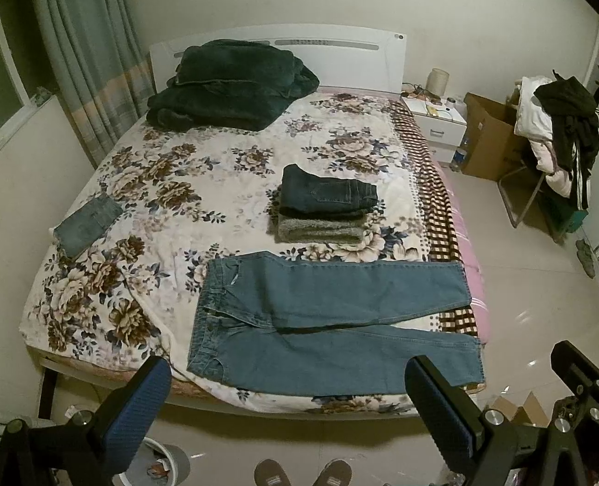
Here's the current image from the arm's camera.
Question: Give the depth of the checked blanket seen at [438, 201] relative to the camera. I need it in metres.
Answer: 1.042

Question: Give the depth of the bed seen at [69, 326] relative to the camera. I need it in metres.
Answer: 0.738

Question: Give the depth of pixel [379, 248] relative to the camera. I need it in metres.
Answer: 0.912

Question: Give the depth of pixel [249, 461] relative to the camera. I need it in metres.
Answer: 0.864

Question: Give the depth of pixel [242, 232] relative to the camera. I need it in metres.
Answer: 0.956

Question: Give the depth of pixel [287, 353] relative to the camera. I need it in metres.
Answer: 0.724

